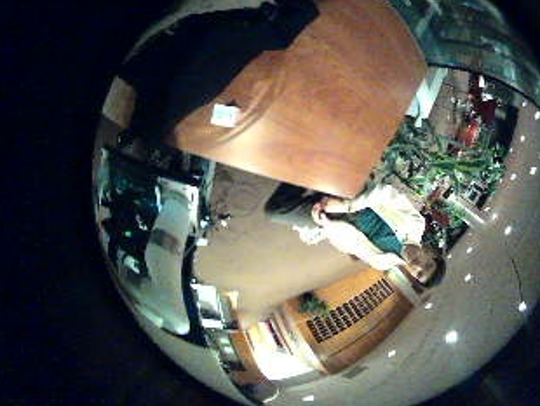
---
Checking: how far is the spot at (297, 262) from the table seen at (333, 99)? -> Best guess: 243.0cm.
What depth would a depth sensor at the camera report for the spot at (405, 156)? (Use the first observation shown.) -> Somewhere near 49.0cm.
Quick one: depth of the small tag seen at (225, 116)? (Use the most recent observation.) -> It's roughly 21.5cm from the lens.
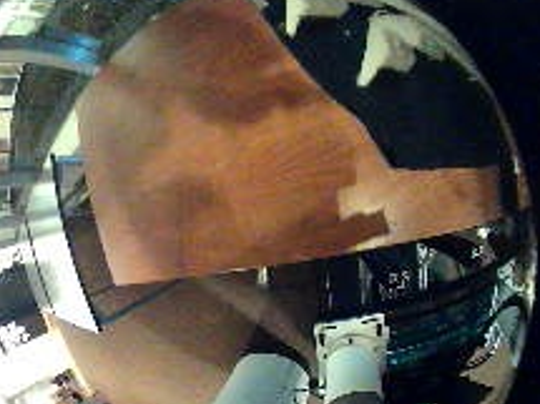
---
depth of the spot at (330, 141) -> Around 26.0cm.
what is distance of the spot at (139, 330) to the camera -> Around 121.8cm.
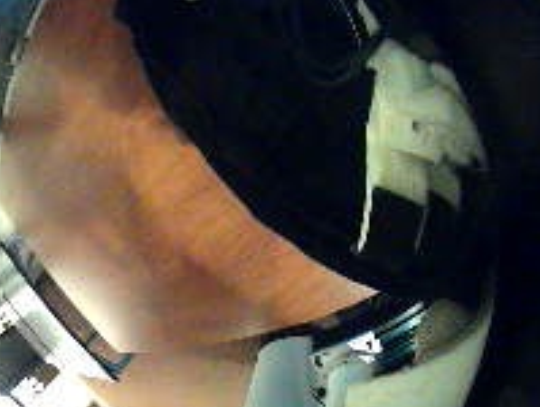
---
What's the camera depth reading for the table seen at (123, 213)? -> Roughly 23.0cm.
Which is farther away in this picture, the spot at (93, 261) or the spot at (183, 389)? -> Probably the spot at (183, 389).
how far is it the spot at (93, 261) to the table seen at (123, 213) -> Roughly 14.8cm.
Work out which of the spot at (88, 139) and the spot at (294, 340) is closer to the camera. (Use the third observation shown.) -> The spot at (88, 139).
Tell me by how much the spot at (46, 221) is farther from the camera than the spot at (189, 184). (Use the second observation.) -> Around 16.0cm, I think.
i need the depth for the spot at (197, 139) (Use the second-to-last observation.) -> Roughly 29.5cm.
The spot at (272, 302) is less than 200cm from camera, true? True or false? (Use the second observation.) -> true
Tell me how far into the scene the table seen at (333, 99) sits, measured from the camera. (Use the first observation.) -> Around 19.9cm.
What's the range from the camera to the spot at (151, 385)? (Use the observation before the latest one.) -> Estimated at 120.7cm.
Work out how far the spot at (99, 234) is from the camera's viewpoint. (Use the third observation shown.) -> I'd say 24.1cm.
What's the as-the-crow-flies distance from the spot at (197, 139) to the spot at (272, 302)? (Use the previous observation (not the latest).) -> Just about 99.1cm.
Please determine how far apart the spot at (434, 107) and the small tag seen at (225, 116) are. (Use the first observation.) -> It comes to 322.9cm.
